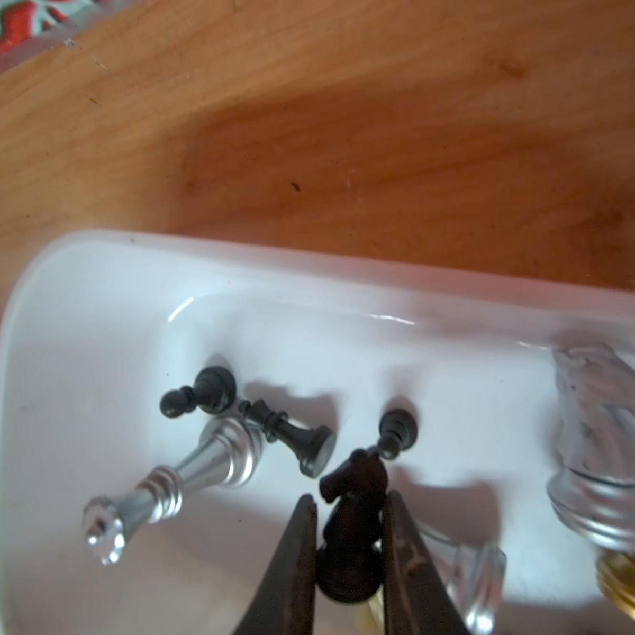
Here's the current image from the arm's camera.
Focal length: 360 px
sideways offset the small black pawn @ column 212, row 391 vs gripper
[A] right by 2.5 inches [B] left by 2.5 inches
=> B
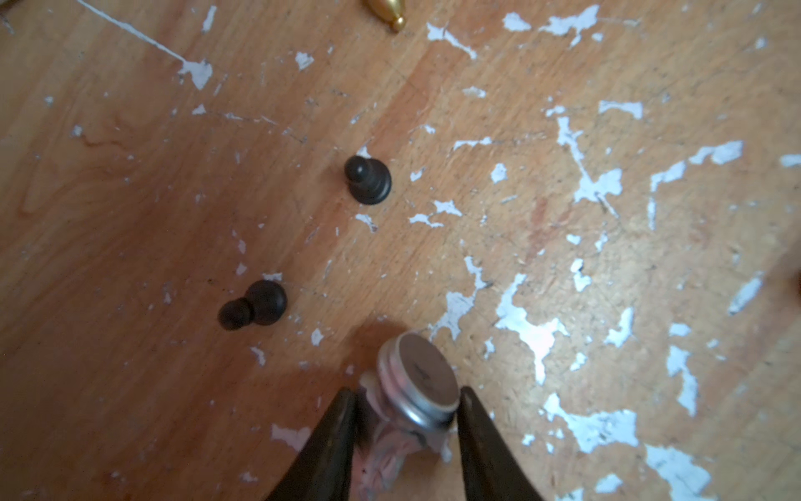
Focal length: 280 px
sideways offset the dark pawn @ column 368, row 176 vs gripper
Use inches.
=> left by 0.4 inches
